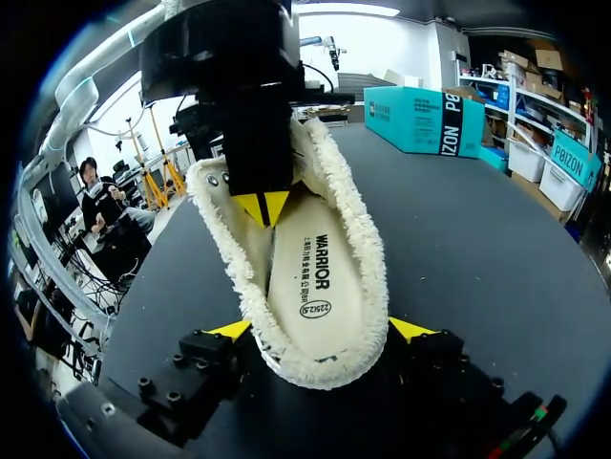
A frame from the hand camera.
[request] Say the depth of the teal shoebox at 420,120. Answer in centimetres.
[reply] approximately 31.0 cm
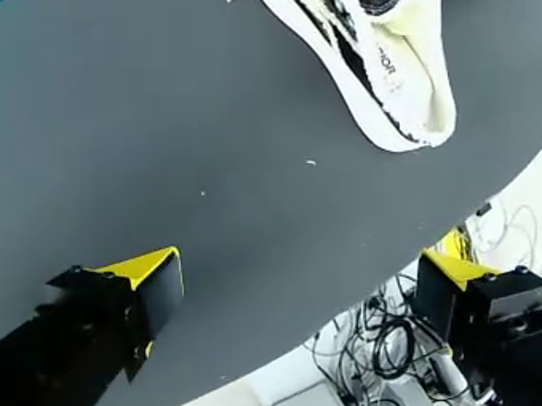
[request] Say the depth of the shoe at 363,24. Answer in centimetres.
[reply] approximately 17.7 cm
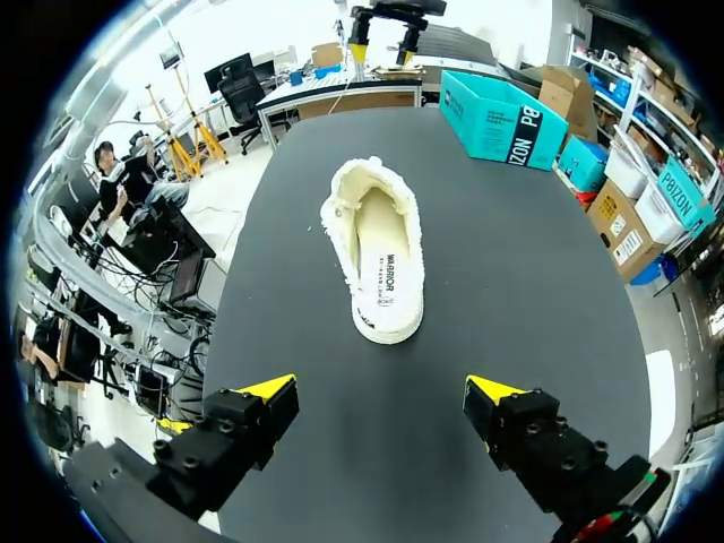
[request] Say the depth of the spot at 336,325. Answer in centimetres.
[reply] approximately 26.9 cm
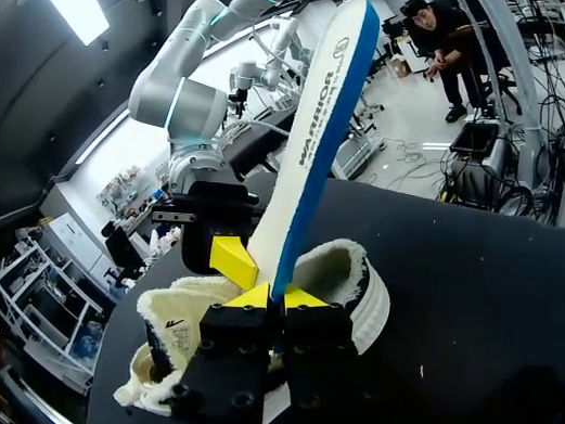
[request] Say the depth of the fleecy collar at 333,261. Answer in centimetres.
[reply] approximately 16.3 cm
